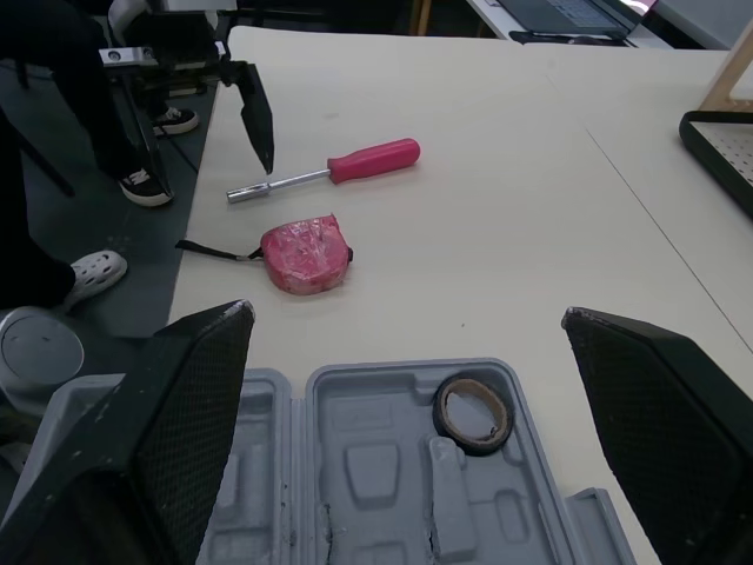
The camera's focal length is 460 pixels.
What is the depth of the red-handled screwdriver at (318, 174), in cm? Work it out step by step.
Real size ~ 16.7 cm
Edges: (227, 198), (418, 149)
Size in the image = sqrt((418 - 227)**2 + (198 - 149)**2) = 197 px
Depth = focal length * real size / size in the image = 460 * 16.7 / 197 = 39.0 cm
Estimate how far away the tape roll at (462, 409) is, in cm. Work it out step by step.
Real size ~ 4.4 cm
Edges: (436, 391), (505, 439)
Size in the image = sqrt((505 - 436)**2 + (439 - 391)**2) = 84 px
Depth = focal length * real size / size in the image = 460 * 4.4 / 84 = 24.1 cm
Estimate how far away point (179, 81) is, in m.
0.291
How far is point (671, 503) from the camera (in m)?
0.068
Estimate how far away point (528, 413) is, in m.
0.244
